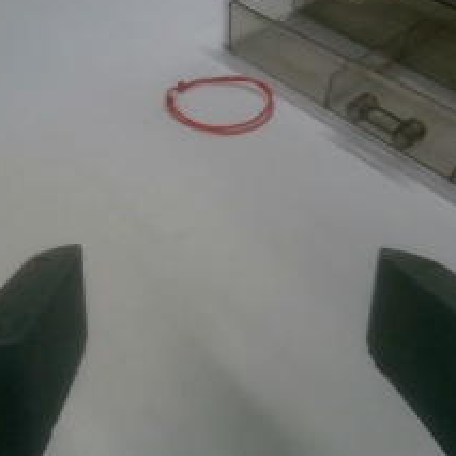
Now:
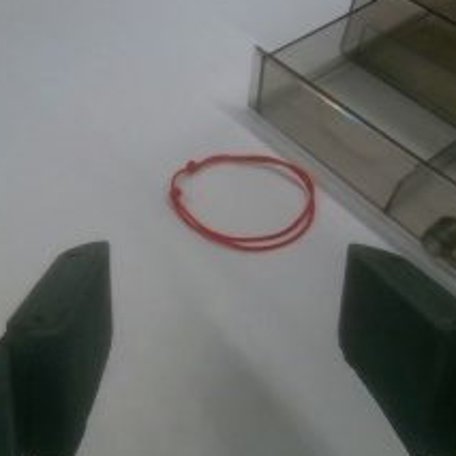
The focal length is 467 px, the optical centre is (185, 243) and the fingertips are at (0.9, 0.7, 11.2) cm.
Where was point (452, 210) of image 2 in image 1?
[366, 87]
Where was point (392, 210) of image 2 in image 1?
[330, 105]
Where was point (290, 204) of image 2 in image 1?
[256, 105]
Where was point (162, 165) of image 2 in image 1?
[158, 86]
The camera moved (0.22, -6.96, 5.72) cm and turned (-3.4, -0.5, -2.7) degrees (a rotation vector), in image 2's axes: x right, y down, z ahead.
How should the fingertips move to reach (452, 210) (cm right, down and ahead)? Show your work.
Same point in image 1: (366, 87)
Lens distortion: small
With the camera's turn undone = (366, 87) rotated by (3.4, 0.5, 2.7) degrees = (383, 64)
Disparity in y = 64 - 210 = -146 px
Pixels from centre = 64 - 243 = -179 px
Depth = (focal length × move down - pixels from centre × move ahead) / disparity = (467 × (-6.96) - (-179) × 5.72) / (-146) = (-3250.32 - (-1023.88)) / (-146) = -2226.44 / (-146) = 15.2 cm
Right of the camera = (x - centre x) × depth / focal length = (452 - 185) × 15.2 / 467 = 8.7 cm
Down from the camera = (y - centre y) × depth / focal length = (210 - 243) × 15.2 / 467 = -1.1 cm
From the fingertips = (right, down, depth) - fingertips = (8.7, -1.1, 15.2) - (0.9, 0.7, 11.2) = (7.8, -1.8, 4.0) cm
Between the fingers? no
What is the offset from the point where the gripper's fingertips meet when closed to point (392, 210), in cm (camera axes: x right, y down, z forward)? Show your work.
Same point in image 1: (330, 105)
Lens distortion: small
With the camera's turn undone = (330, 105) rotated by (3.4, 0.5, 2.7) degrees = (344, 81)
Disparity in y = 81 - 210 = -129 px
Pixels from centre = 81 - 243 = -162 px
Depth = (focal length × move down - pixels from centre × move ahead) / disparity = (467 × (-6.96) - (-162) × 5.72) / (-129) = (-3250.32 - (-926.64)) / (-129) = -2323.68 / (-129) = 18.0 cm
Right of the camera = (x - centre x) × depth / focal length = (392 - 185) × 18.0 / 467 = 8.0 cm
Down from the camera = (y - centre y) × depth / focal length = (210 - 243) × 18.0 / 467 = -1.3 cm
From the fingertips = (right, down, depth) - fingertips = (8.0, -1.3, 18.0) - (0.9, 0.7, 11.2) = (7.1, -2.0, 6.8) cm
Between the fingers? no
